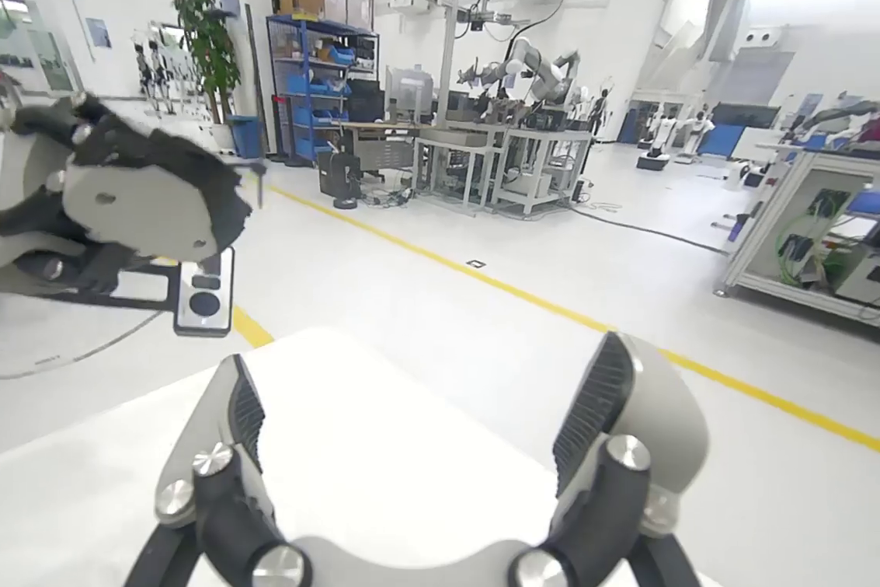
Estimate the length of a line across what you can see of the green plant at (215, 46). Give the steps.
Real span ≈ 51.6 cm
Edge pixels: (190, 53), (232, 43)
Apparent span = √((232 − 190)² + (53 − 43)²) = 43 px
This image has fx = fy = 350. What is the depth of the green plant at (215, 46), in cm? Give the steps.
Depth = focal length × real span / apparent span = 350 × 51.6 / 43 = 420.0 cm
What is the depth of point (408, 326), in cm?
185.9
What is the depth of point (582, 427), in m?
0.089
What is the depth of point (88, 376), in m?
1.348
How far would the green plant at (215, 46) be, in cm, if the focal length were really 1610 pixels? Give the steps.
Depth = focal length × real span / apparent span = 1610 × 51.6 / 43 = 1932.0 cm
